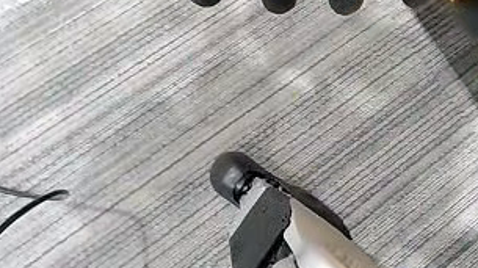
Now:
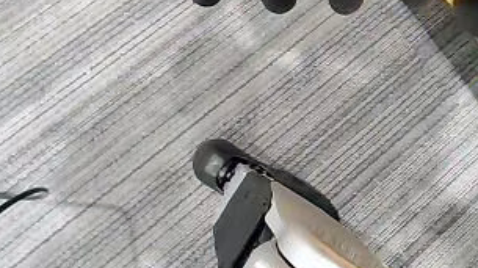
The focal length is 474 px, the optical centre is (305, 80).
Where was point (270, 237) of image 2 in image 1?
[288, 254]
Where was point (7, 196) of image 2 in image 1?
[29, 196]
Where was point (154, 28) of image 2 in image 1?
[181, 41]
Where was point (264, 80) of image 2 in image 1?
[284, 97]
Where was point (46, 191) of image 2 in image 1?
[66, 193]
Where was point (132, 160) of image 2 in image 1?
[151, 167]
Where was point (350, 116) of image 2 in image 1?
[367, 138]
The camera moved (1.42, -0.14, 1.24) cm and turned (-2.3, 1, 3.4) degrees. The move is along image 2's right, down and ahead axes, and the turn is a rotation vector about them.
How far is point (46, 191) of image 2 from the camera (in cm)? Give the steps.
Match in image 1: (66, 193)
Lens distortion: small
Corrected for the turn = (66, 193) rotated by (2.3, -1, -3.4) degrees = (64, 188)
Parallax in x = 64 − 46 = 18 px
Pixels from centre = 64 − 305 = -241 px
Depth = (focal length × move right − pixels from centre × move ahead) / parallax = (474 × 1.42 − (-241) × 1.24) / 18 = (673.08 − (-298.84)) / 18 = 971.92 / 18 = 54.0 cm
